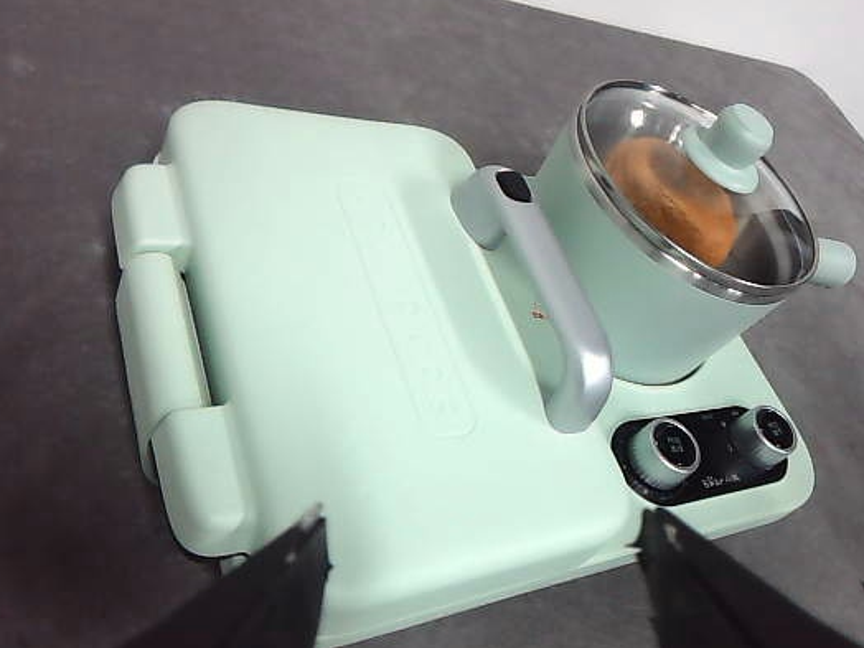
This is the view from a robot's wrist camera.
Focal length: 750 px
Q1. Suppose a toss meant for the curved chrome handle at (553, 312) hit the lid at (698, 187) instead. Did it go wide to the left or right of the target, as seen by the camera?
A1. right

Q2. To push the potato at (668, 198) toward the gripper, which side of it should your hand go on, right or left, as seen from the camera?
A2. right

Q3. Coming at the lid at (698, 187) from the side opposite the gripper: is that from the right or left in the image?
A3. right

